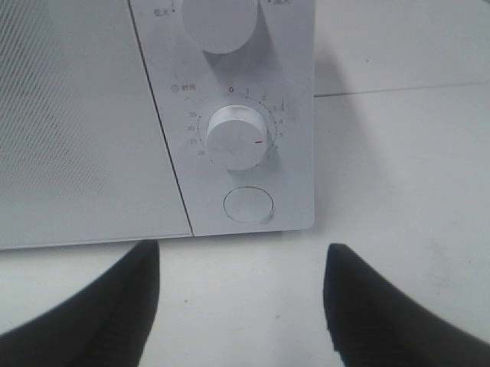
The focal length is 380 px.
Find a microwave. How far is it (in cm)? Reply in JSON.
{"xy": [157, 116], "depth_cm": 23.4}
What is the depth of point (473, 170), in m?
0.343
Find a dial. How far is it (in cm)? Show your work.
Location: (237, 129)
Edges: (234, 170), (238, 105)
Span in pixels = sqrt((238 - 234)**2 + (170 - 105)**2) = 65 px
Real span ~ 4.0 cm
Depth = focal length * real span / span in pixels = 380 * 4.0 / 65 = 23.4 cm
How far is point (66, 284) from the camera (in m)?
0.292
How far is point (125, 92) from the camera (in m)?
0.225
